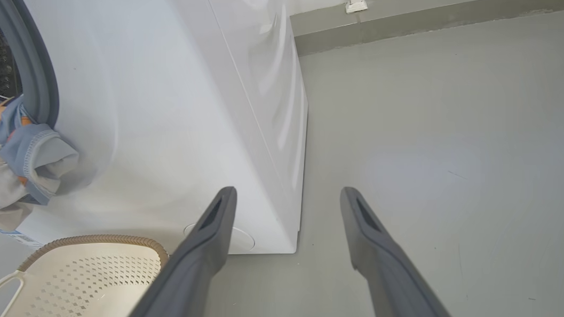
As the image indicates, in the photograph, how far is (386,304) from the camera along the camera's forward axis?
0.222 feet

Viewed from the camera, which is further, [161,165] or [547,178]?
[547,178]

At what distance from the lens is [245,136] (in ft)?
0.86

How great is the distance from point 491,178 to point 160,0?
0.52 meters

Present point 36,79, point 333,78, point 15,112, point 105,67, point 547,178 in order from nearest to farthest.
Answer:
point 105,67, point 36,79, point 15,112, point 547,178, point 333,78

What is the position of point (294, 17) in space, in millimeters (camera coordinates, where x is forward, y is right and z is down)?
(974, 51, -532)

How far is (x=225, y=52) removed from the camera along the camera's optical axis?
0.23m

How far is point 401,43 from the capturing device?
79.0cm

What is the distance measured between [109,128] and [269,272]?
1.047ft

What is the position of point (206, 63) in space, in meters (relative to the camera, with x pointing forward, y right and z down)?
(0.200, -0.058, -0.073)

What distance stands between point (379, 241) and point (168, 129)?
0.22 meters

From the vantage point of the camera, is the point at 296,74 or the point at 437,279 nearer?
the point at 437,279

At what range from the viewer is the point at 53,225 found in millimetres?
433

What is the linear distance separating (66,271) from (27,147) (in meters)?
0.30

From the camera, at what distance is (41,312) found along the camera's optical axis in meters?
0.41

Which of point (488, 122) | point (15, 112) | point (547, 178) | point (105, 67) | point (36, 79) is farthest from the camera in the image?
point (488, 122)

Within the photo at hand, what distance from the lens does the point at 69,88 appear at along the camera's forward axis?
9.48 inches

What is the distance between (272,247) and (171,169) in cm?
20.3

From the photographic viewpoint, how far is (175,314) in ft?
0.20

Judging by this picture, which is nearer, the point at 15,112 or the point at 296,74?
the point at 15,112

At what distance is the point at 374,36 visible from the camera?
2.722 feet

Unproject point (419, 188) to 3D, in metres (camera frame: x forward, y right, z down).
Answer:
(0.457, 0.240, 0.053)

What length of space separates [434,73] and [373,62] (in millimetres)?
171
